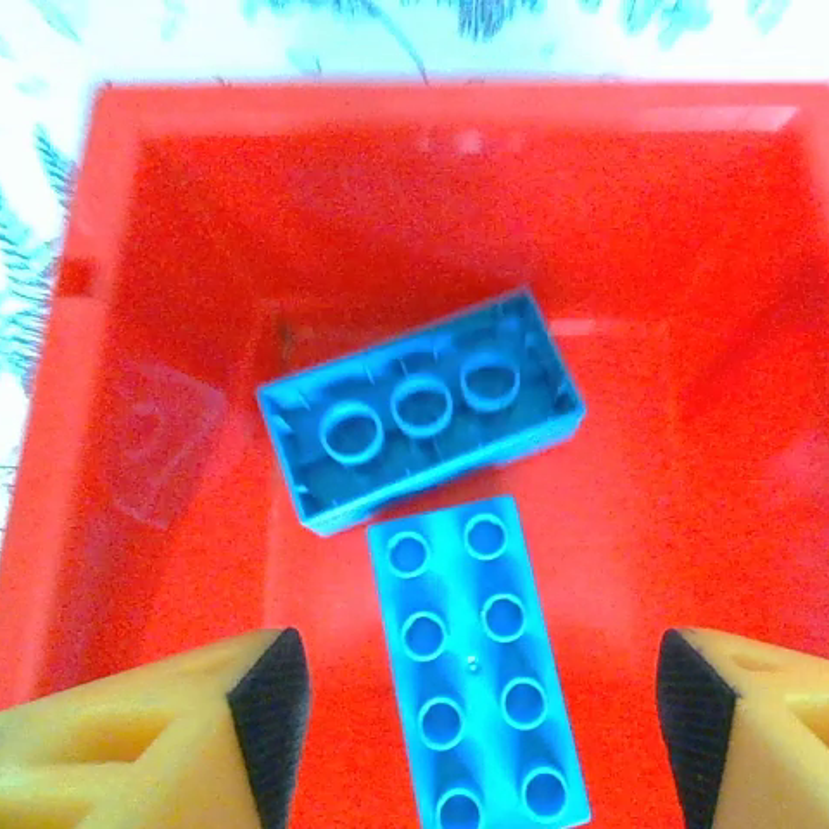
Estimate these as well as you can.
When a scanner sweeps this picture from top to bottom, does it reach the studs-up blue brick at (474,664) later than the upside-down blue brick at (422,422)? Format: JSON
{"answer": "yes"}
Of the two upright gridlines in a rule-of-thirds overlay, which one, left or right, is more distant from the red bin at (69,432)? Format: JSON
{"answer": "right"}
